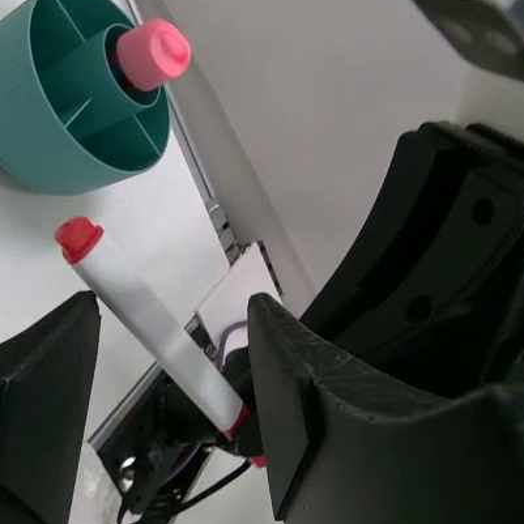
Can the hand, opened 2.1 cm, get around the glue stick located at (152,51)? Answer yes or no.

No.

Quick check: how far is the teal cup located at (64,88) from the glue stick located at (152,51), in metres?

The distance is about 0.074 m.

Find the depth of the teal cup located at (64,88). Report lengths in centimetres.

I'd say 36.9 cm.

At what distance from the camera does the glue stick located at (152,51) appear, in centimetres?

Its depth is about 33.8 cm.

